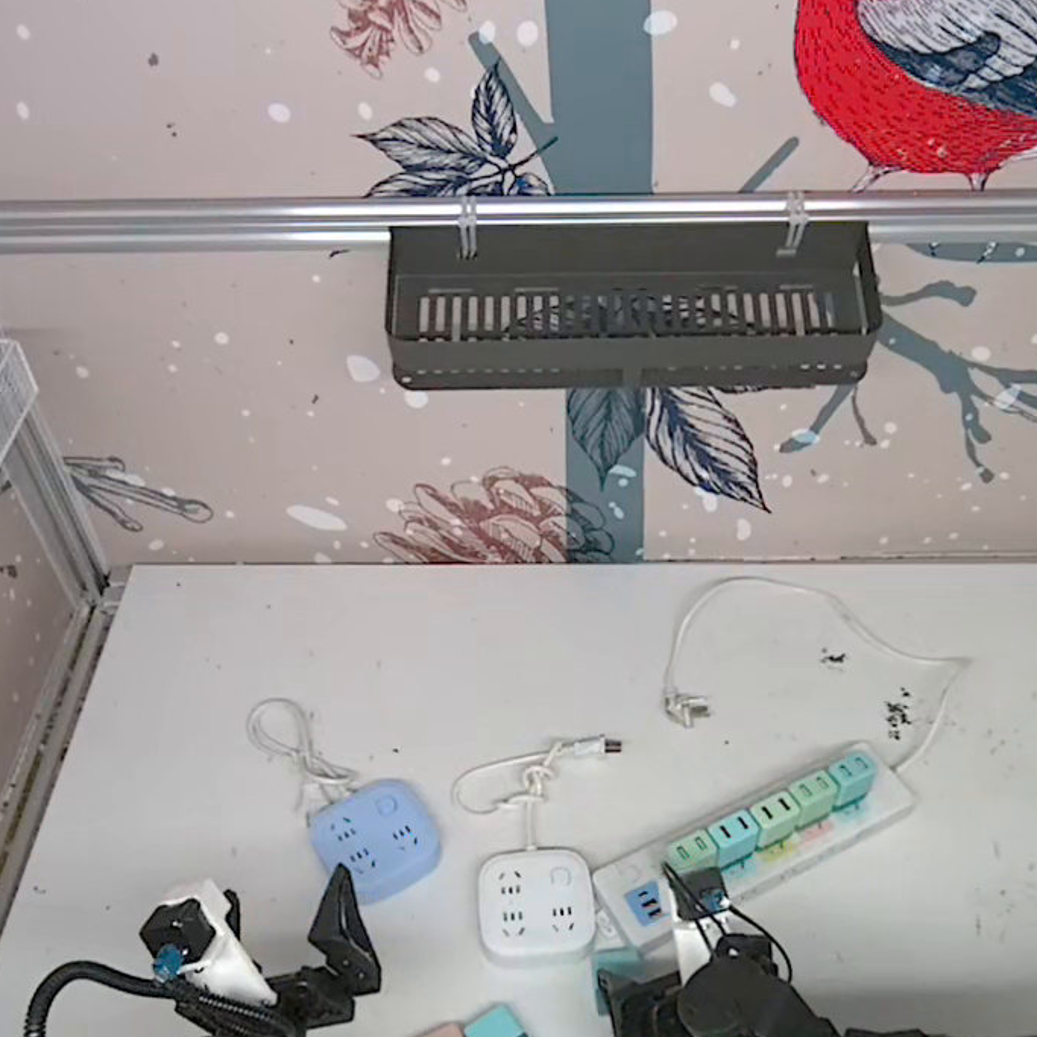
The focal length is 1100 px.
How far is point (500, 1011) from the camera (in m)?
0.894
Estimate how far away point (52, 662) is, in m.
1.219
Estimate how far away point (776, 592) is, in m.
1.207
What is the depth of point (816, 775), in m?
0.967
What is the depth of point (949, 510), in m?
1.225
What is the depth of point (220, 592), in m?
1.228
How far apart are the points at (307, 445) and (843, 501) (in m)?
0.583
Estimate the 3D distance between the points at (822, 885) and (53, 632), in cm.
86.9
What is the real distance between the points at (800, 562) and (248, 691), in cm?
62.8
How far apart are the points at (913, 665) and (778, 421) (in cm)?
28.9
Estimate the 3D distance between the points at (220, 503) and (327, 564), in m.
0.134
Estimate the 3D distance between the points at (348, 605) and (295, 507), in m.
0.126
